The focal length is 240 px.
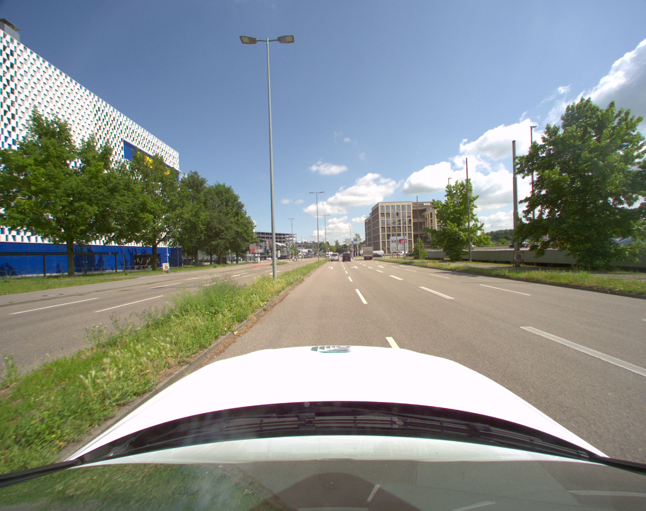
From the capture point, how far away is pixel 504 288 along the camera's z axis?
999 cm

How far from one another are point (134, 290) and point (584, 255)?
27.2m

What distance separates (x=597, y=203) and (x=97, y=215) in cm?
3797

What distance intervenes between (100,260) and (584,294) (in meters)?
55.7

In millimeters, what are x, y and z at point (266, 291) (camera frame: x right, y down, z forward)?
(-2136, 1302, 8515)

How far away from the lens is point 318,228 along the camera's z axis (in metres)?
41.8

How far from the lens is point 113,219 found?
25718 mm

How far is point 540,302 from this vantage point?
7.27 meters

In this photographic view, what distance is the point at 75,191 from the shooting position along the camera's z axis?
20.8 metres

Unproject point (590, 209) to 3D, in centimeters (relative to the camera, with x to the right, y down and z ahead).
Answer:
(1708, -287, 1569)

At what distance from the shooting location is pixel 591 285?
917cm

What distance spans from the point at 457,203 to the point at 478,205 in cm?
245

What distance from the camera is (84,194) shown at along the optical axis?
20.8 meters

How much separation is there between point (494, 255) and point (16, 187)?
158ft

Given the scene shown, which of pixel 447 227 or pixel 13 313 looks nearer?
pixel 13 313

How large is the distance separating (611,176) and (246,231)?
6038 cm

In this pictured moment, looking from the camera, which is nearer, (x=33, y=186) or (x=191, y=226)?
(x=33, y=186)

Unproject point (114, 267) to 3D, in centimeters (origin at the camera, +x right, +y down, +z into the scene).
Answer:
(-3729, 232, 4228)

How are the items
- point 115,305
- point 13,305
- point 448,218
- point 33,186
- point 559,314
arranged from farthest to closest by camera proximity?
1. point 448,218
2. point 33,186
3. point 13,305
4. point 115,305
5. point 559,314

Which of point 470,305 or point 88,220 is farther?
point 88,220

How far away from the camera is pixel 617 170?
14670 millimetres

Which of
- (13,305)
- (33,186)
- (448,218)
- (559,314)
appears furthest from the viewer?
(448,218)

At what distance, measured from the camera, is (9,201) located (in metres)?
19.9
